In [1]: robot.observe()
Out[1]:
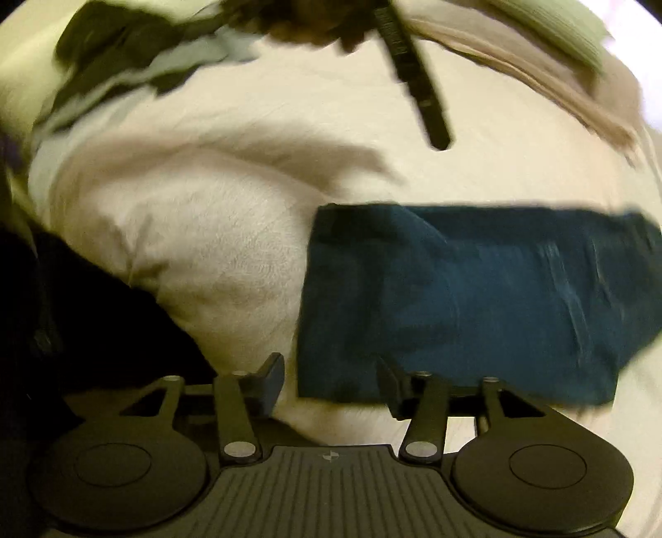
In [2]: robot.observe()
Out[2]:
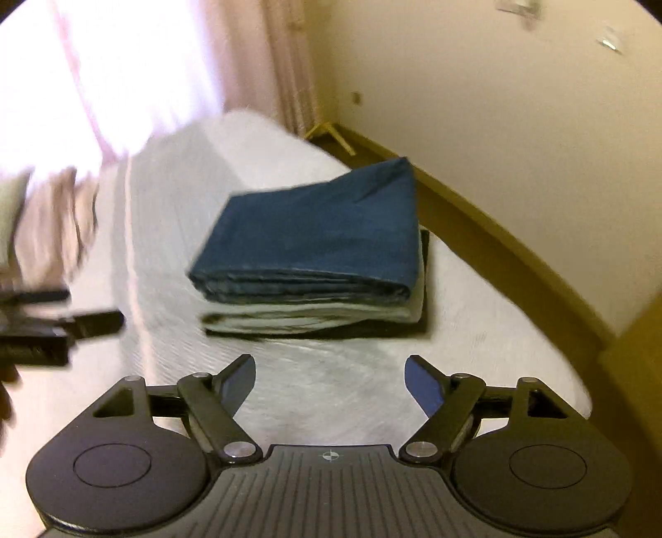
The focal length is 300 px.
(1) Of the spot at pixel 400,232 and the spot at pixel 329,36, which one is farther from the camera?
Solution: the spot at pixel 329,36
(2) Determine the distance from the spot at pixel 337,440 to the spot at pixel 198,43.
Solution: 72.1 in
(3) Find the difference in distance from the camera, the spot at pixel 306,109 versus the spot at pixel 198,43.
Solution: 23.1 in
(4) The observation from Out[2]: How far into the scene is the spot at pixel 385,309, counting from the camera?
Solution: 15.1 in
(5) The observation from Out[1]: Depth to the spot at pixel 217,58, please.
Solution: 16.5 in
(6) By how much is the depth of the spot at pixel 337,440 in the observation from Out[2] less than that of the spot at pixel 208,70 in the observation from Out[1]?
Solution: 3.0 in
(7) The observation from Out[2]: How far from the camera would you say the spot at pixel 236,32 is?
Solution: 47.8 in
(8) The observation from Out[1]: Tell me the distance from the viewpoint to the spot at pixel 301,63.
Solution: 16.9 in
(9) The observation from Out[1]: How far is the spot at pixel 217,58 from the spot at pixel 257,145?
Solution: 10.7 in
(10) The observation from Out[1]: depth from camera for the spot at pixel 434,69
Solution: 18.5 in
